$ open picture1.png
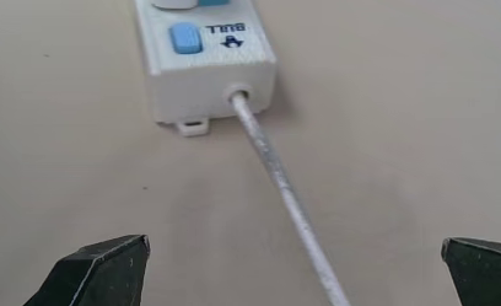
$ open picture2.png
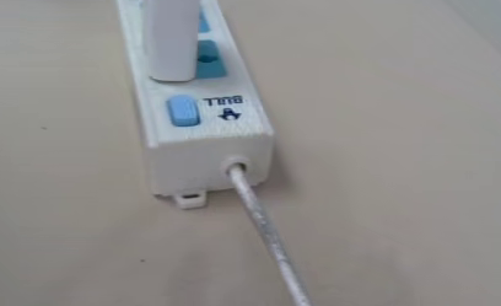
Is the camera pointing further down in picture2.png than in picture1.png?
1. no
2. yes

1. no

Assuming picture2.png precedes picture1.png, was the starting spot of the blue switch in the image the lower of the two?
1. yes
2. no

1. yes

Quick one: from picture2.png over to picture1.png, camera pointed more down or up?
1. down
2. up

1. down

